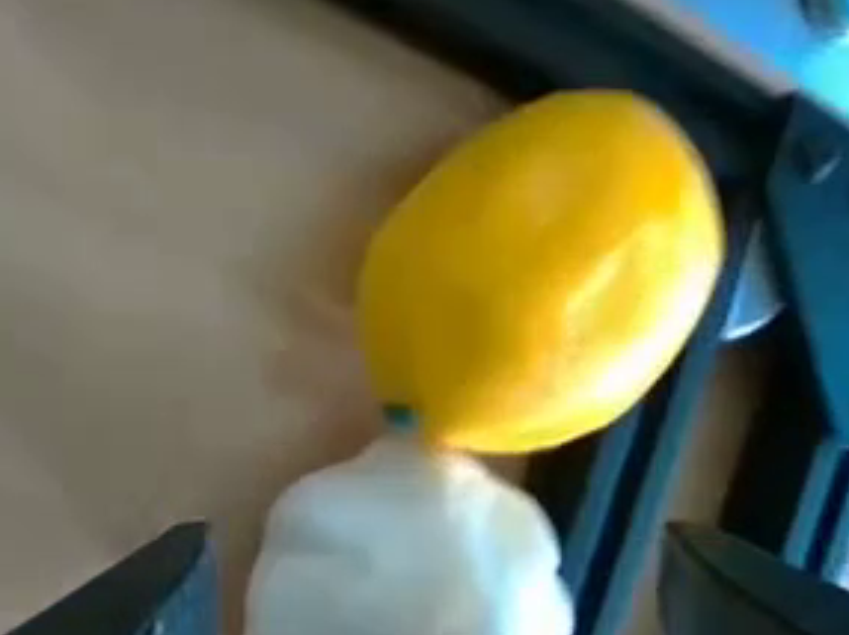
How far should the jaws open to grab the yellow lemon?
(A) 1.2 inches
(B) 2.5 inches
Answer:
B
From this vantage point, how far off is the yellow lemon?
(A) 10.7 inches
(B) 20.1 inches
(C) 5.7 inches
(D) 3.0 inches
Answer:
C
